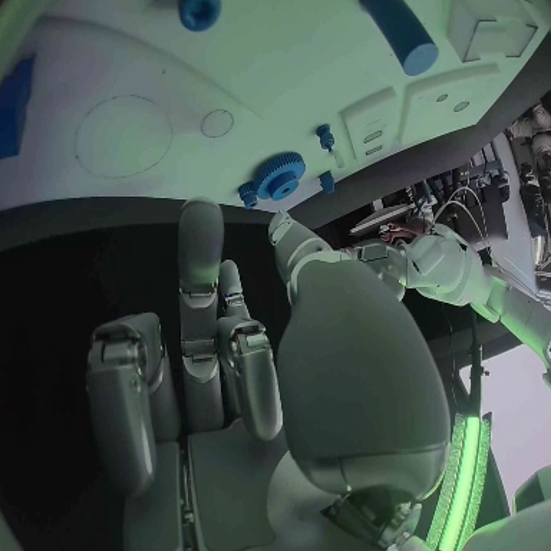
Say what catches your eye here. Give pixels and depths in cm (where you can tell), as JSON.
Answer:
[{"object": "board", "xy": [279, 69]}, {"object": "gear", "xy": [279, 177], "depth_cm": 20.5}]

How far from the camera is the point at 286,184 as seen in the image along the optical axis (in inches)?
8.15

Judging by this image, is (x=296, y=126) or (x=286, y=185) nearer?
(x=296, y=126)

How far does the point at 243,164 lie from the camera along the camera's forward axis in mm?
182

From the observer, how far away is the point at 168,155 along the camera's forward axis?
12.6 cm

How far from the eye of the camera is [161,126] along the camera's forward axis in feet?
0.33

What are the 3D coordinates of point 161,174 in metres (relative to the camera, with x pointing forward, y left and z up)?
(0.139, 0.094, 0.068)

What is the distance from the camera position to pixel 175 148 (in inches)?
4.85

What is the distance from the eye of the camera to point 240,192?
0.22 metres

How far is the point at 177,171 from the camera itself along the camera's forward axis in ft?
0.48

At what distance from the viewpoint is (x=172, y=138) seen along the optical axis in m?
0.11

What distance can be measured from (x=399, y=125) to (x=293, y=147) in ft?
0.44

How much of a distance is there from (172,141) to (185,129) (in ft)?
0.04

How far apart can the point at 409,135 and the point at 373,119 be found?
0.09 meters

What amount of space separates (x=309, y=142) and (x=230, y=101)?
103 mm

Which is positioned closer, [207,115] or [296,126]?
[207,115]

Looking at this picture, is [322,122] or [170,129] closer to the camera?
[170,129]

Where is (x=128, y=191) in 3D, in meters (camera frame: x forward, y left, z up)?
(0.132, 0.123, 0.058)
